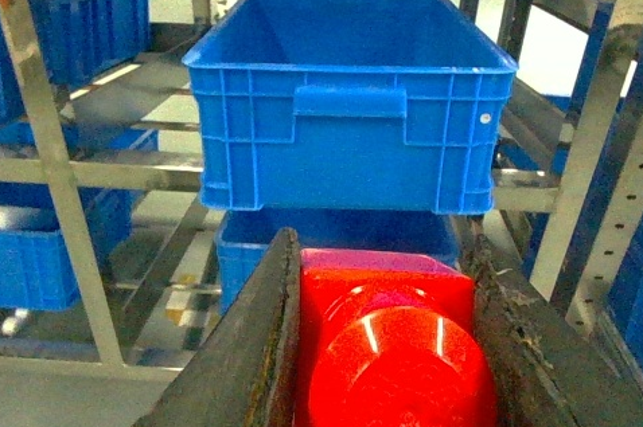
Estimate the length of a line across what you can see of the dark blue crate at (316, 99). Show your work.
Actual size: about 29.7 cm
Edges: (197, 98), (504, 103)
Apparent size = sqrt((504 - 197)^2 + (103 - 98)^2) = 307 px
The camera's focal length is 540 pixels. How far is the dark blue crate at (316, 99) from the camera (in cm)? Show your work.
Depth = focal length * actual size / apparent size = 540 * 29.7 / 307 = 52.2 cm
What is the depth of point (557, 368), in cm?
6.5
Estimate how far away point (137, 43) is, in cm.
129.4
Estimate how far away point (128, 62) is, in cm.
126.0
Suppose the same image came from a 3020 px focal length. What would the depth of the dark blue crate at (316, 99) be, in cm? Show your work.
Depth = focal length * actual size / apparent size = 3020 * 29.7 / 307 = 292.2 cm
